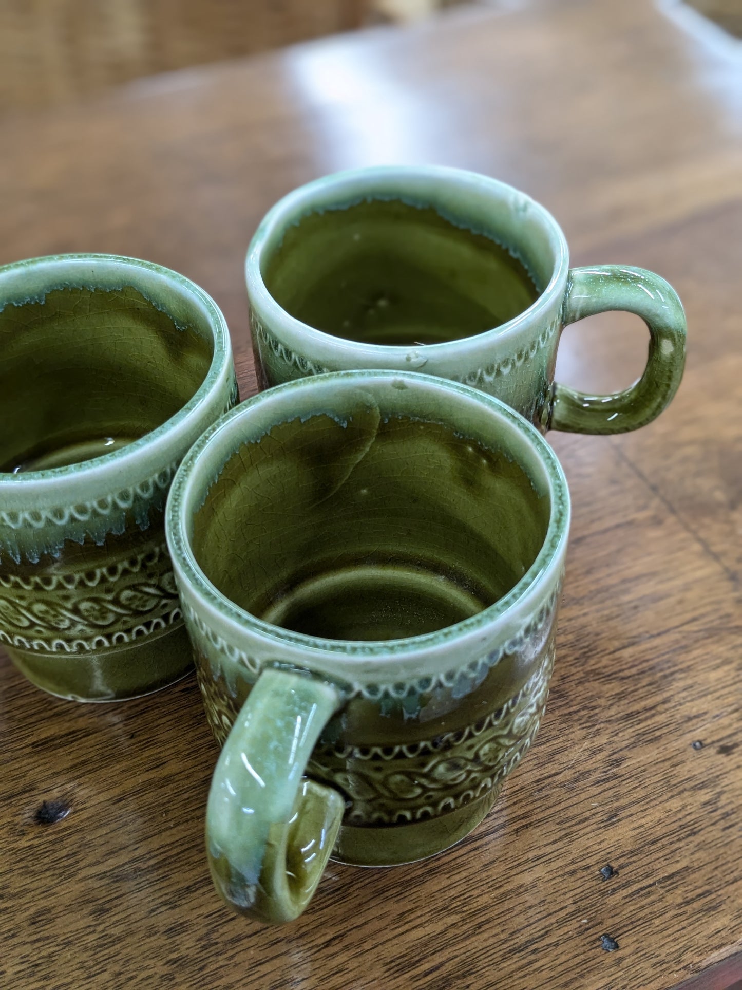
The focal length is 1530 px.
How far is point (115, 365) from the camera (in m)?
0.413
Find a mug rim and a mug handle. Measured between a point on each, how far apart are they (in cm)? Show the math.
Mug rim: at (358, 649), depth ≈ 28.5 cm
Mug handle: at (273, 801), depth ≈ 27.9 cm
Difference across the image ≈ 3.1 cm
Depth difference = 28.5 − 27.9 = 0.6 cm
Distance = √(difference across the image² + depth difference²) = √(3.1² + 0.6²) = 3.2 cm
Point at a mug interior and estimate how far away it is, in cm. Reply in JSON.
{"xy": [371, 507], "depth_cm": 37.5}
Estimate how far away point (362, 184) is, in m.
0.422
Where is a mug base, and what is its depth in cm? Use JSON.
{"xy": [410, 837], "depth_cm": 32.6}
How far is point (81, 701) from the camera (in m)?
0.382
